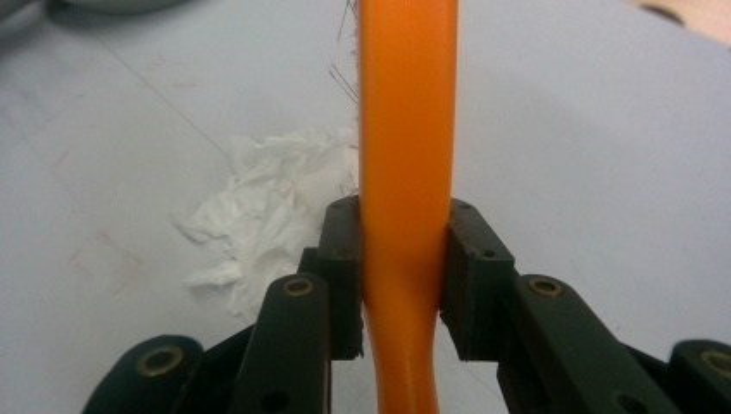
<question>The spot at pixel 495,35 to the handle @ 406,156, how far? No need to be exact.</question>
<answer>25cm.</answer>
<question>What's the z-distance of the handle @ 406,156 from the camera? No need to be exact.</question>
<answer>8cm.</answer>
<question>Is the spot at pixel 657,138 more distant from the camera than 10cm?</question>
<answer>Yes.</answer>
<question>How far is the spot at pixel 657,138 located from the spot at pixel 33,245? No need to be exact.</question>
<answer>41cm.</answer>
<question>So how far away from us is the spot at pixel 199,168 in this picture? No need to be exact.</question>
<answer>26cm.</answer>
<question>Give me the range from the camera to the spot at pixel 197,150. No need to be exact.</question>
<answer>26cm.</answer>
